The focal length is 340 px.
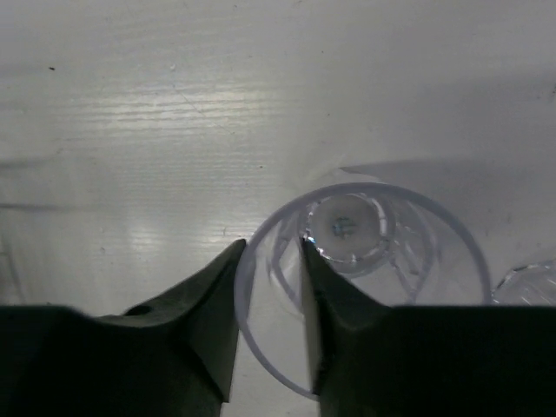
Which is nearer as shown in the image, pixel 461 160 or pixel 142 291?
pixel 461 160

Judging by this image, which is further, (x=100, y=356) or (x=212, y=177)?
(x=212, y=177)

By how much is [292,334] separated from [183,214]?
0.104 metres

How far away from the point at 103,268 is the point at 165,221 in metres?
0.058

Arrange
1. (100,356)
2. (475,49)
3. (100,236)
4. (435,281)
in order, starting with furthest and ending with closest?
(100,236)
(435,281)
(475,49)
(100,356)

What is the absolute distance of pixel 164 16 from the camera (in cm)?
17.9

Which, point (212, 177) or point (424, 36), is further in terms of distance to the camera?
point (212, 177)

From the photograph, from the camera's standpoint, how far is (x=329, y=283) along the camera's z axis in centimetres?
9.5

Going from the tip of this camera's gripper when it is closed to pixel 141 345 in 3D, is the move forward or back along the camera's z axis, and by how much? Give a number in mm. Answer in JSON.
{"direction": "back", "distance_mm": 103}

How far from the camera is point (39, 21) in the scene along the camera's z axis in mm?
188

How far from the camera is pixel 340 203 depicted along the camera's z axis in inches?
7.47

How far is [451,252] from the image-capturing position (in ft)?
0.630

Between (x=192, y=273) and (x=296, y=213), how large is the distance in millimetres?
80

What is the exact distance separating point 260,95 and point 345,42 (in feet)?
0.169

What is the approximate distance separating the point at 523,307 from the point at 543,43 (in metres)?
0.186

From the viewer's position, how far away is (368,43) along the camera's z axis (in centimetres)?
17.1

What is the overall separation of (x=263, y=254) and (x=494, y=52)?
0.529 ft

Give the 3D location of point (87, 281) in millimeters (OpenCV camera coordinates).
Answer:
(-134, 51, 229)

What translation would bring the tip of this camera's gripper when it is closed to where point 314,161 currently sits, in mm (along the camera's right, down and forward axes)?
(22, -44, 41)

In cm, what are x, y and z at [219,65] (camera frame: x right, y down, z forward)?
(-3.5, -7.6, 18.3)

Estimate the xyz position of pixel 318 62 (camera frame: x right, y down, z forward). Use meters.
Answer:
(0.017, -0.075, 0.176)

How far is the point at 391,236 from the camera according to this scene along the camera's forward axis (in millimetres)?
193

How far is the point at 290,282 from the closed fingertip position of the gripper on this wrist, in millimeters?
68

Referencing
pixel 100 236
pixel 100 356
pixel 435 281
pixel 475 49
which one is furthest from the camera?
pixel 100 236

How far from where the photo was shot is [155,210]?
0.209 m

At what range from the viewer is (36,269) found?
23.1 cm

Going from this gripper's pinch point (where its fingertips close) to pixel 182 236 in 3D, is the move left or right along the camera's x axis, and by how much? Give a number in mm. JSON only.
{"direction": "left", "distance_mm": 58}
